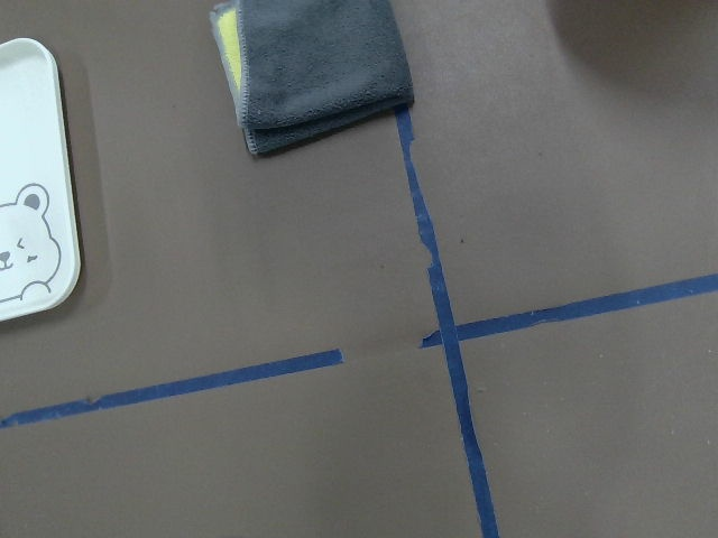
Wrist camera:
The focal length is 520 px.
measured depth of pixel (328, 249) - 0.356 metres.
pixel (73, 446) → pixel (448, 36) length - 0.399 metres.
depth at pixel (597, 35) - 0.333 metres.
